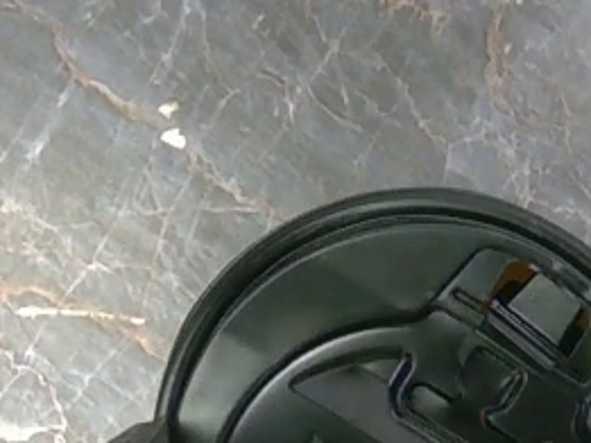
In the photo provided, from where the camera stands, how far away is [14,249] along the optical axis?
0.272m

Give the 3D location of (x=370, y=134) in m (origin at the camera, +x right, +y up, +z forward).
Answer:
(0.021, 0.023, 0.265)

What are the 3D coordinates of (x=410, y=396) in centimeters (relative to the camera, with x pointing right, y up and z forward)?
(1.7, -2.6, 14.2)

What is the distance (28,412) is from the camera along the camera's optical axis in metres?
0.271

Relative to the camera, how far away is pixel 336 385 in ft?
0.471

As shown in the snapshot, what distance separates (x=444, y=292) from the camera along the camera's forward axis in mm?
140

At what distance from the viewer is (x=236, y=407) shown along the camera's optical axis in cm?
14.6

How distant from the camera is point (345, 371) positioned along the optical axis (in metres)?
0.143

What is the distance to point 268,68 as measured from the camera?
0.877 ft

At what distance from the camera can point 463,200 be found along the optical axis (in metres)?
0.145

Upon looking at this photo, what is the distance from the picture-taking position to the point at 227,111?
268 mm
